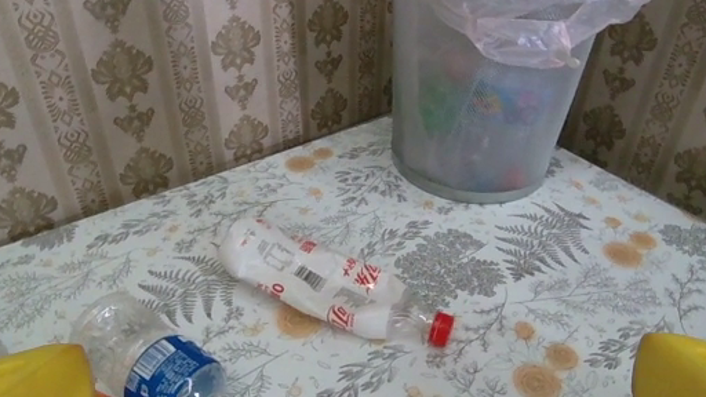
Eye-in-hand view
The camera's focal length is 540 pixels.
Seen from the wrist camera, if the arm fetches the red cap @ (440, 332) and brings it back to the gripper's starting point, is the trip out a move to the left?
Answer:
no
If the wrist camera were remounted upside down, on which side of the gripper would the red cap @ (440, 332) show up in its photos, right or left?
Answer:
left
